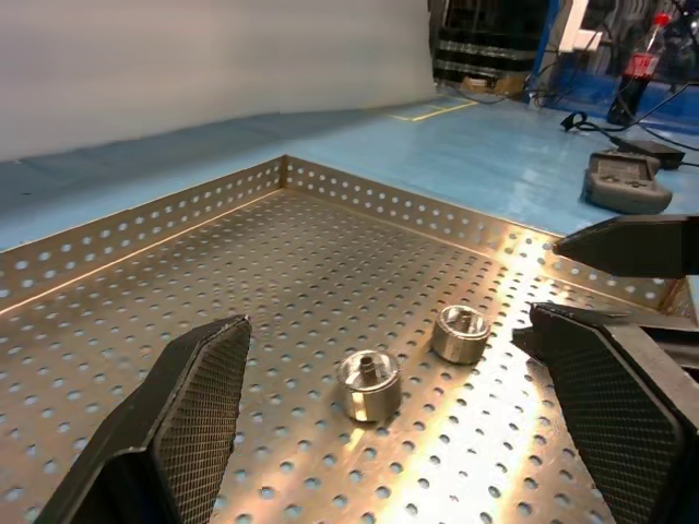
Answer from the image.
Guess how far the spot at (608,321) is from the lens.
3.3 in

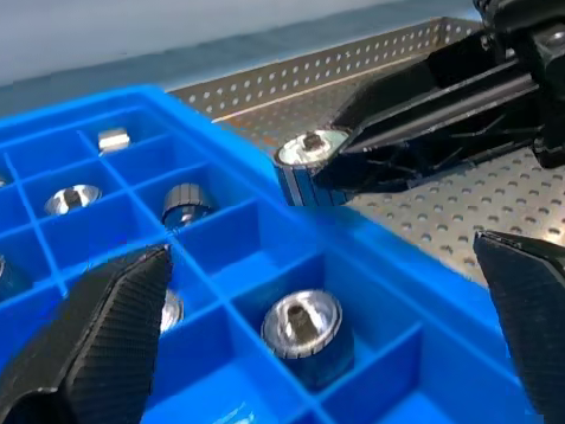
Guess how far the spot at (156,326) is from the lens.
3.6 in

